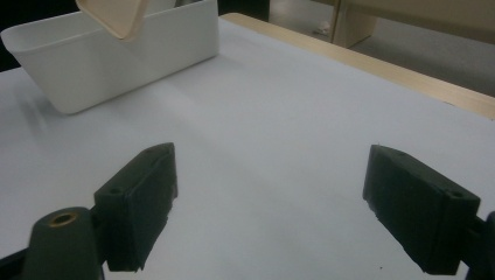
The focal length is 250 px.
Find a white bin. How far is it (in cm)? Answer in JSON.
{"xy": [84, 67], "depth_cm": 31.3}
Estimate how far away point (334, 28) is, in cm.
172.7
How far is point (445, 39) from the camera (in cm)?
202.5
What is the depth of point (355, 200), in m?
0.230
